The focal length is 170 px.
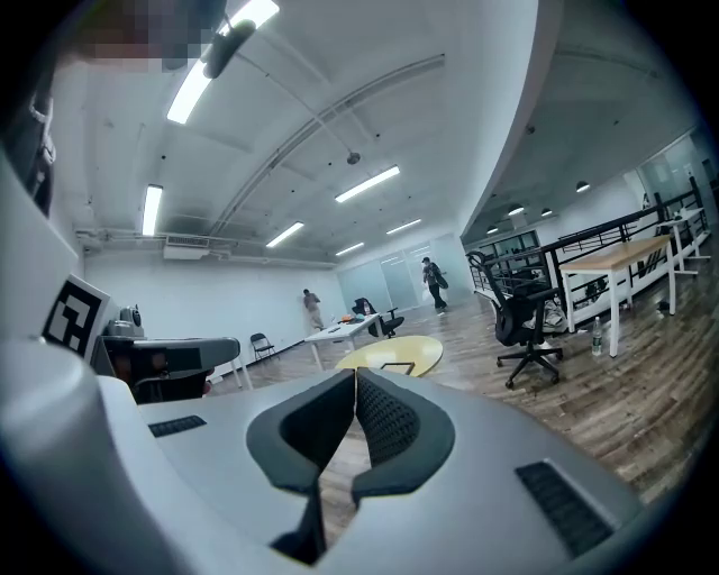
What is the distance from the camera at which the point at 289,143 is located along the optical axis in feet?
6.22

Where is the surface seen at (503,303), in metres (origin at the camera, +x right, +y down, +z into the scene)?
(1.151, 0.144, 1.086)

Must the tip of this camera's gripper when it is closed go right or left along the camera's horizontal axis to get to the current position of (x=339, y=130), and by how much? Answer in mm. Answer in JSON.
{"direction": "left", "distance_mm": 266}

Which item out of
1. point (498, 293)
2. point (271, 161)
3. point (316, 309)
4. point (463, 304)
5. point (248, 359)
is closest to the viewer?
point (498, 293)

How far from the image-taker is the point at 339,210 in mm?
4848

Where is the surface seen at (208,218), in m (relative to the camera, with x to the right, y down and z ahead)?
(-3.166, -1.433, 2.812)

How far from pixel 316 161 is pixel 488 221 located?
6.01m

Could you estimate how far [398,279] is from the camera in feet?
19.09

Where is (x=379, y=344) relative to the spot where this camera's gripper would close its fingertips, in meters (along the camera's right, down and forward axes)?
(0.164, 0.360, 1.044)

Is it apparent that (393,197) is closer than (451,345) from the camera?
No

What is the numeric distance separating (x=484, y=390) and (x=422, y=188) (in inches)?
206.97

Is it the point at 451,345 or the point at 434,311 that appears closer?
the point at 451,345

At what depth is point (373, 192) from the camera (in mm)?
4319

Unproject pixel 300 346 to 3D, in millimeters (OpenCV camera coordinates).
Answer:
(-1769, 1924, 5046)

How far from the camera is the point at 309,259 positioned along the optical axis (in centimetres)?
617.2

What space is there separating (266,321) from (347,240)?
407.2 cm

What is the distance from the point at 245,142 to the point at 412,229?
17.585ft

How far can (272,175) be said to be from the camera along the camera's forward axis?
271.6cm

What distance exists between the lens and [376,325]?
2.28 metres

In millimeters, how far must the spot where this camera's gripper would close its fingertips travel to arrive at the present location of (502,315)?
1669

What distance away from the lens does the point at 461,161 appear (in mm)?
2552

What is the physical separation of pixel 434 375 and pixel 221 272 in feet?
16.83

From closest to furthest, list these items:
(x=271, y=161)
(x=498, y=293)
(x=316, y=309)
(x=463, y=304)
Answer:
(x=498, y=293), (x=271, y=161), (x=463, y=304), (x=316, y=309)

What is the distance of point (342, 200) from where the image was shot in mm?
2937

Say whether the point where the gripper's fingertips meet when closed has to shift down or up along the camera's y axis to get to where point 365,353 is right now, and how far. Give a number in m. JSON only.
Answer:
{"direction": "down", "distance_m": 0.384}

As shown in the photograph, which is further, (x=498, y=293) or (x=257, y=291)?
(x=257, y=291)

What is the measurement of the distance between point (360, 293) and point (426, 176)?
4.35 meters
